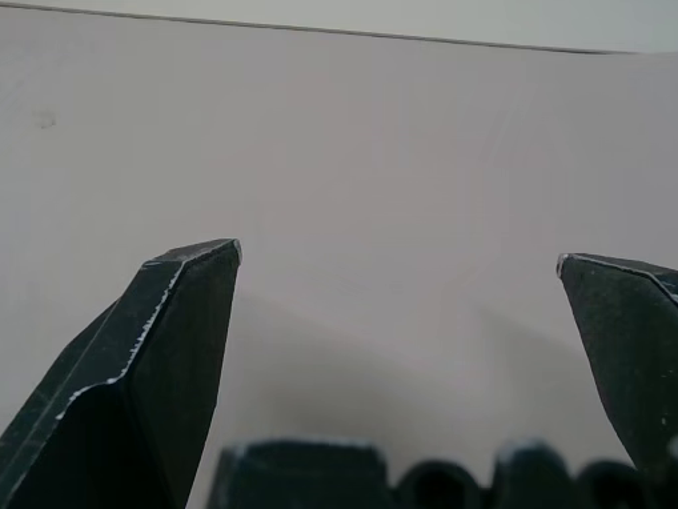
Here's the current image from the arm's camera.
distant one of the spot at [76, 11], the spot at [476, 349]:
the spot at [76, 11]
range to the spot at [485, 399]:
5 inches
foreground pick, the spot at [360, 43] vs the spot at [353, 349]:
the spot at [353, 349]
the spot at [485, 399] to the spot at [616, 315] straight line:
2 inches
distance camera to the spot at [630, 373]:
3 inches
